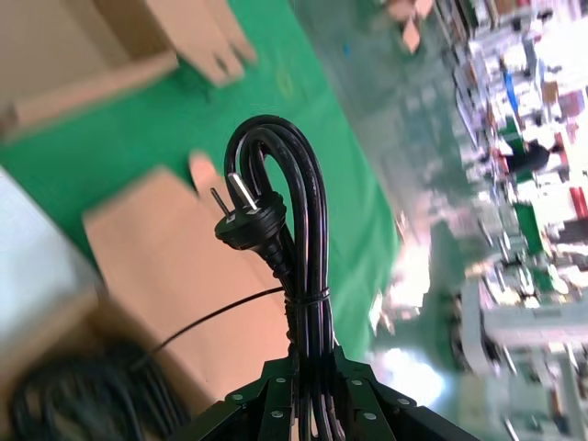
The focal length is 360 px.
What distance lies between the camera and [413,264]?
314.7 cm

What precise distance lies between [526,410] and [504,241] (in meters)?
2.39

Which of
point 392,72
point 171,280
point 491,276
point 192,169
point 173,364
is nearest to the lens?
point 173,364

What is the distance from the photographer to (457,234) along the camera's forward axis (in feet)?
14.34

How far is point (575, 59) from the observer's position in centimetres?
527.3

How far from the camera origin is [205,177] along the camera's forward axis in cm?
41.5

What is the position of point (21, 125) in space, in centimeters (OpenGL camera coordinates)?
(-19.6, 6.9, -25.4)

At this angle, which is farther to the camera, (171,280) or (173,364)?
(171,280)

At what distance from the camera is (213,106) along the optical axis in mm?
461

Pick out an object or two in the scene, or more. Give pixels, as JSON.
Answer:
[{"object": "looped black power cord", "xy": [292, 230]}]

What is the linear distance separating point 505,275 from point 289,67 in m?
4.34

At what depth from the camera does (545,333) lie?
9.033ft

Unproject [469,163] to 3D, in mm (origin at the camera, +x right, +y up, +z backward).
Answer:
(2735, 924, -5631)

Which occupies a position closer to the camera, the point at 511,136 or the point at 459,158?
the point at 459,158

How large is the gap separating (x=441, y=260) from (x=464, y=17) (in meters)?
4.22

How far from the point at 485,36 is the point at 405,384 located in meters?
5.78

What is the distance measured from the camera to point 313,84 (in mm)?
682

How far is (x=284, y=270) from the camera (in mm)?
134
